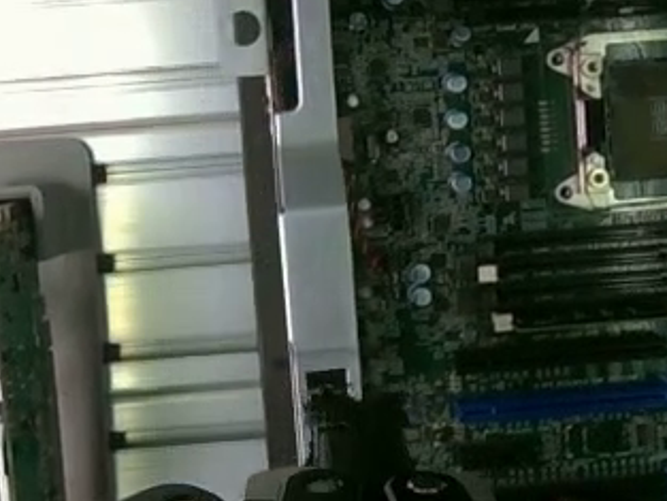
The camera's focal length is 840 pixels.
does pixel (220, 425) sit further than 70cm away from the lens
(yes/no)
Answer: no
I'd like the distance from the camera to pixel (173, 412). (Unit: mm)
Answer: It's roughly 378mm from the lens.
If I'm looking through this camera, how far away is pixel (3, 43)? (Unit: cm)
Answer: Looks like 36cm.
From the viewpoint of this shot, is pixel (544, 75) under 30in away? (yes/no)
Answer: yes
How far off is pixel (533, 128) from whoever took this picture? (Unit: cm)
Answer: It's roughly 35cm from the lens.
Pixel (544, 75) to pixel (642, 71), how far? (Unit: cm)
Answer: I get 4cm.
